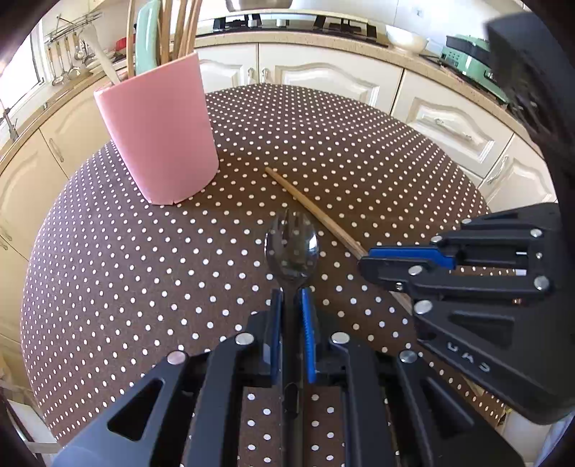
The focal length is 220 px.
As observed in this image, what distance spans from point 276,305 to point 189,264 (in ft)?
0.228

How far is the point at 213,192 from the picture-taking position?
0.168 m

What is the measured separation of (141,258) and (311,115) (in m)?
0.248

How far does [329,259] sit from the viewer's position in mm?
142

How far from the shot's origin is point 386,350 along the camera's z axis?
111mm

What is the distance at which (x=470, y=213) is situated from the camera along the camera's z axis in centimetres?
17.8

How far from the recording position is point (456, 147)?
1.628 feet

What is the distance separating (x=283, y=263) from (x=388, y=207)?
0.103 metres

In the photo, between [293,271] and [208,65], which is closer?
[293,271]

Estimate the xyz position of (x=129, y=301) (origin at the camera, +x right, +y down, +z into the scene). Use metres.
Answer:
(-0.108, 0.041, 0.117)

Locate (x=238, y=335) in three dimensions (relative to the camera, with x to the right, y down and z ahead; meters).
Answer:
(-0.019, 0.037, 0.079)

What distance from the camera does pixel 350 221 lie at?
0.523 feet

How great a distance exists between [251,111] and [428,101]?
0.514m

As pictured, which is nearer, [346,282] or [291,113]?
[346,282]

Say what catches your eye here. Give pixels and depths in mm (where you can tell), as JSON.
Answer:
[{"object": "chopstick", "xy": [309, 205], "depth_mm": 162}, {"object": "pink holder", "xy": [160, 129], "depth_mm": 107}, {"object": "white bowl", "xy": [406, 38]}, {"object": "black spork", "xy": [292, 246], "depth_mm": 139}, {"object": "dotted table", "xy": [126, 269], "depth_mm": 128}, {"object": "rail", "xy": [67, 29]}]

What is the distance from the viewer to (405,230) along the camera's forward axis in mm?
159

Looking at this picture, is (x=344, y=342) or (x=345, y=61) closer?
(x=344, y=342)

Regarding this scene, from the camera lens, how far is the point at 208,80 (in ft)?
1.865
